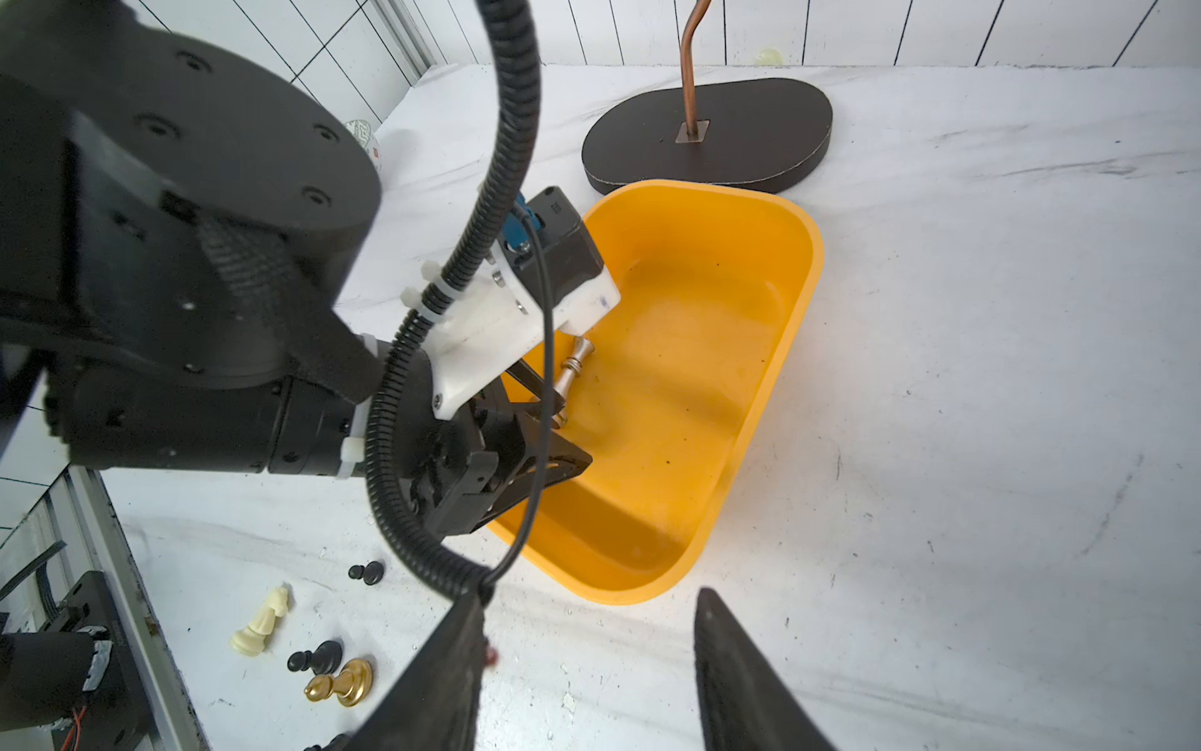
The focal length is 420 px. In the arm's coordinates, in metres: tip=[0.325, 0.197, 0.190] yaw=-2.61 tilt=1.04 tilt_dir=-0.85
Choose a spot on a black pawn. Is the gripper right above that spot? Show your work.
Black pawn: at (327, 655)
Spot straight below the gripper: (678, 639)
Gap right in the image ~ -0.244 m
Gap up in the image ~ -0.010 m
Image right, in the arm's axes = (cos(yaw), sin(yaw)) = (cos(-2.61), sin(-2.61)) = (-0.862, -0.507)
Image up, in the arm's axes = (-sin(yaw), cos(yaw)) = (0.507, -0.862)
Move = gap right * image right + gap up * image up = -0.244 * (-0.862, -0.507) + (-0.010) * (0.507, -0.862) = (0.205, 0.132) m
New position = tip + move = (0.325, 0.197) + (0.205, 0.132) = (0.530, 0.329) m
Distance to move = sqrt(0.205**2 + 0.132**2) = 0.244 m
Lined up (within 0.02 m)? 0.244 >= 0.02, so no
